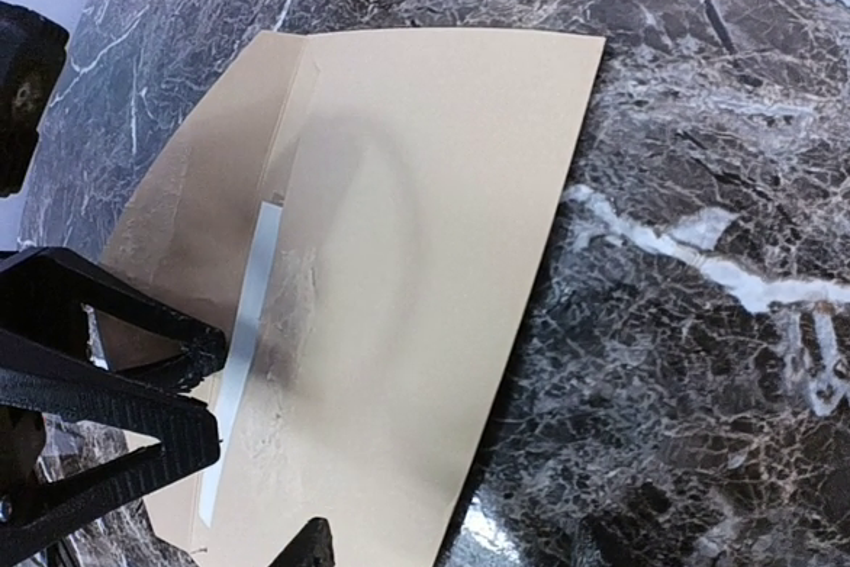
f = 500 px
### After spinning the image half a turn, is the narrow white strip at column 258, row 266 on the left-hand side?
no

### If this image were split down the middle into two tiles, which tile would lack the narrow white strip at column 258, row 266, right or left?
right

